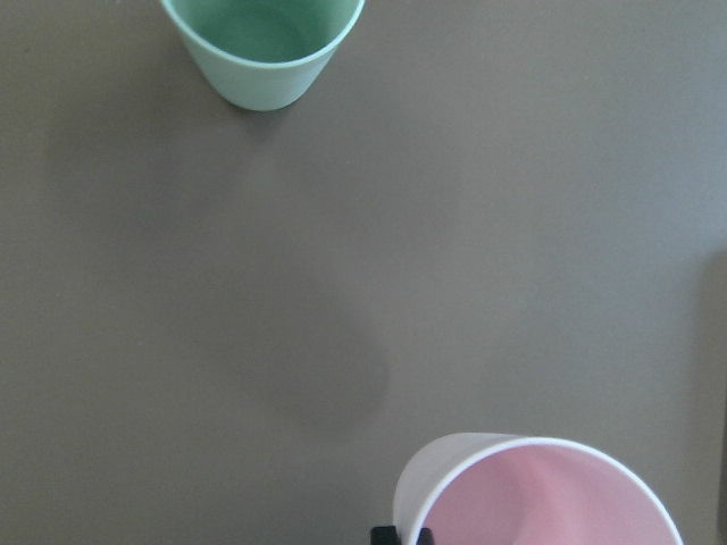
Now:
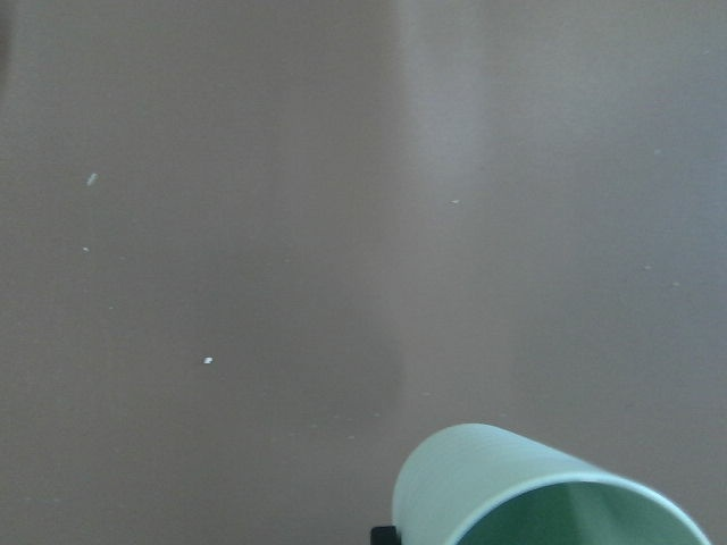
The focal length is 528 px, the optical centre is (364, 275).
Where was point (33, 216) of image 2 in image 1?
out of view
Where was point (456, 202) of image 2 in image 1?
out of view
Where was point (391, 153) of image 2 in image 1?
out of view
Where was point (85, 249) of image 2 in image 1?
out of view
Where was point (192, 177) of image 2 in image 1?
out of view
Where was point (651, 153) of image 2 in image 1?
out of view
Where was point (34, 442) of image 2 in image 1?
out of view
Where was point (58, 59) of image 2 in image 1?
out of view
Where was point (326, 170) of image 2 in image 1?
out of view
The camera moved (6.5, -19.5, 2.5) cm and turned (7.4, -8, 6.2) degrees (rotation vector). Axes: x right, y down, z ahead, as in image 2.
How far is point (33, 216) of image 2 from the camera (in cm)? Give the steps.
In image 1: out of view, so can't triangulate
Depth ≈ 27.2 cm
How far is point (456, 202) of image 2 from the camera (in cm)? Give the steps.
In image 1: out of view, so can't triangulate
Depth ≈ 28.4 cm
